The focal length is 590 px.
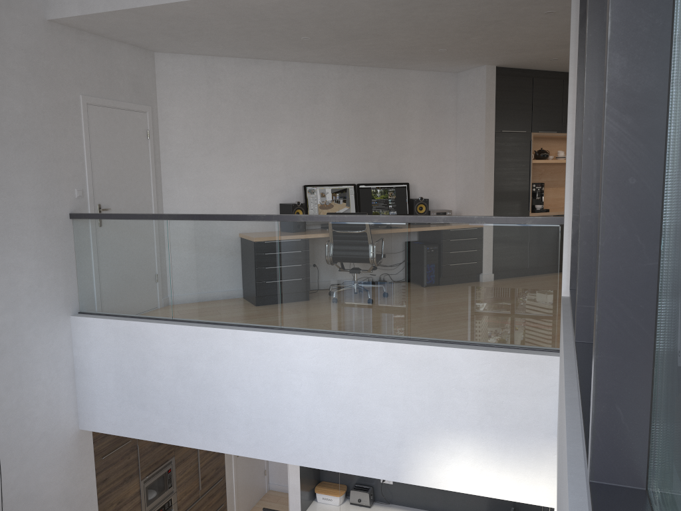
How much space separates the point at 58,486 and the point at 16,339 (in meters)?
1.42

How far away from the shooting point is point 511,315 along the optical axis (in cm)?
399

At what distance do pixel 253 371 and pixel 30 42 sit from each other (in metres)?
3.17

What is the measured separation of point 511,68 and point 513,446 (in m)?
5.12

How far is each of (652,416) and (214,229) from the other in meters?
3.82

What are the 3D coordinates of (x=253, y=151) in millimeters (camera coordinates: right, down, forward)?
(-998, -1188, 6733)

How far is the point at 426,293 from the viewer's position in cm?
417

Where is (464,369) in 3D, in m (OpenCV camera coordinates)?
(0.85, 0.78, 4.05)

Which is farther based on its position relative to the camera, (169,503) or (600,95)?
(169,503)

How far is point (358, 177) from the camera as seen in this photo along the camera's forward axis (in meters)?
7.34

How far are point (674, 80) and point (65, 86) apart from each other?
5.05 meters

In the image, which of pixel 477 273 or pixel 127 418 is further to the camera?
pixel 127 418

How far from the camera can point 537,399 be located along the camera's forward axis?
12.8 feet

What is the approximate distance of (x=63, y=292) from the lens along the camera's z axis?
16.8ft

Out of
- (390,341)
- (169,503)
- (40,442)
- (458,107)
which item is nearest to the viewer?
(390,341)

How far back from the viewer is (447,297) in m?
4.13

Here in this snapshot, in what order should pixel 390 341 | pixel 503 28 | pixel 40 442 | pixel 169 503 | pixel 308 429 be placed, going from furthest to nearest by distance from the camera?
pixel 169 503, pixel 503 28, pixel 40 442, pixel 308 429, pixel 390 341

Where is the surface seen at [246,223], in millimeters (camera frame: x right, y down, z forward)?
(-733, -251, 4595)

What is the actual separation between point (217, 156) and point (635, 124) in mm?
5734

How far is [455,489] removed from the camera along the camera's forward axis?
418cm

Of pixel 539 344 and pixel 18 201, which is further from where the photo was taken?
pixel 18 201

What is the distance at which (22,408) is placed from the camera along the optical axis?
4760mm

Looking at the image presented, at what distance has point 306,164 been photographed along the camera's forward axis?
277 inches
